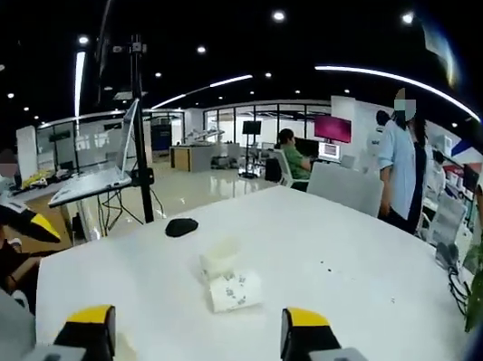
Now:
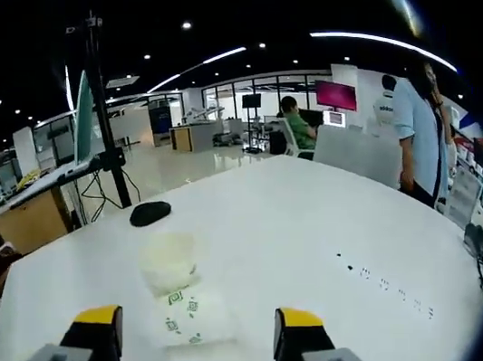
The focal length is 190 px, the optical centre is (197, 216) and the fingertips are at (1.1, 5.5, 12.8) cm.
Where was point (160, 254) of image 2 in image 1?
[217, 252]
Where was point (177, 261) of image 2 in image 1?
[230, 255]
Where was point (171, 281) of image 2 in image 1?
[223, 269]
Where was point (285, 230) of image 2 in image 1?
[287, 245]
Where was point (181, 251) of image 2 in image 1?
[231, 249]
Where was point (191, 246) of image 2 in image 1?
[237, 247]
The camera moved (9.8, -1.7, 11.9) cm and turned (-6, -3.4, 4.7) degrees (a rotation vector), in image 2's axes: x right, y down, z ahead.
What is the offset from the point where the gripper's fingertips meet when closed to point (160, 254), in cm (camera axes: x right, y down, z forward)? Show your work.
In image 1: (217, 252)
Lens distortion: small
Corrected for the turn = (217, 252) rotated by (6, 3.4, -4.7) degrees = (230, 230)
Parallax in x = 230 - 160 = 70 px
Pixels from centre = 230 - 197 = 33 px
Depth = (focal length × move right - pixels from centre × move ahead) / parallax = (190 × 9.8 - 33 × 11.9) / 70 = (1862 - 392.7) / 70 = 1469.3 / 70 = 21.0 cm
Right of the camera = (x - centre x) × depth / focal length = (160 - 197) × 21.0 / 190 = -4.1 cm
Down from the camera = (y - centre y) × depth / focal length = (254 - 216) × 21.0 / 190 = 4.2 cm
From the fingertips = (right, down, depth) - fingertips = (-4.1, 4.2, 21.0) - (1.1, 5.5, 12.8) = (-5.2, -1.3, 8.2) cm
Between the fingers? no
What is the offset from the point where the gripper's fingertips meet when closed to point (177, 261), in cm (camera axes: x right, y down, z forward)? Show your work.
In image 1: (230, 255)
Lens distortion: small
Corrected for the turn = (230, 255) rotated by (6, 3.4, -4.7) degrees = (243, 232)
Parallax in x = 243 - 177 = 66 px
Pixels from centre = 243 - 197 = 46 px
Depth = (focal length × move right - pixels from centre × move ahead) / parallax = (190 × 9.8 - 46 × 11.9) / 66 = (1862 - 547.4) / 66 = 1314.6 / 66 = 19.9 cm
Right of the camera = (x - centre x) × depth / focal length = (177 - 197) × 19.9 / 190 = -2.1 cm
Down from the camera = (y - centre y) × depth / focal length = (261 - 216) × 19.9 / 190 = 4.7 cm
From the fingertips = (right, down, depth) - fingertips = (-2.1, 4.7, 19.9) - (1.1, 5.5, 12.8) = (-3.2, -0.8, 7.1) cm
Between the fingers? no
